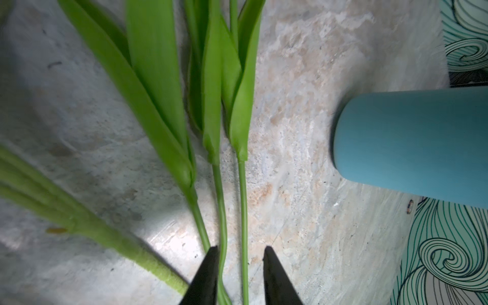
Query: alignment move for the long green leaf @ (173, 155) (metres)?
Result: Left: 0.036 m, up: 0.046 m
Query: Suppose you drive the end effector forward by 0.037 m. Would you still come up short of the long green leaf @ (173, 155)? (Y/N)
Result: N
